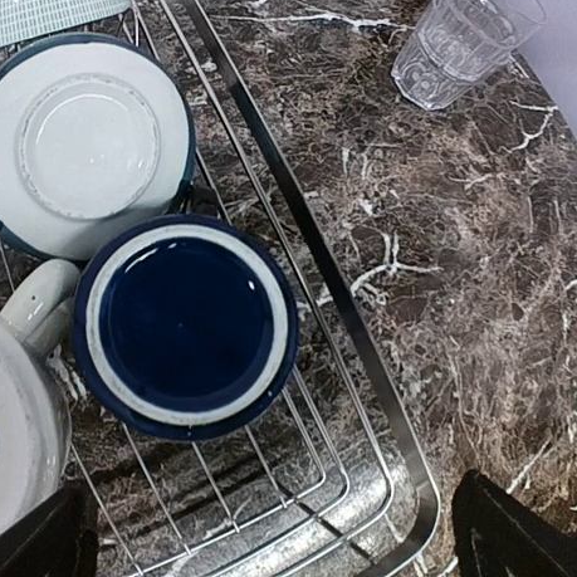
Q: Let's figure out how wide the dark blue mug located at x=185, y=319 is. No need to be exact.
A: 8 centimetres
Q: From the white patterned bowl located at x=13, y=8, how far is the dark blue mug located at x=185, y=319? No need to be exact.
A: 18 centimetres
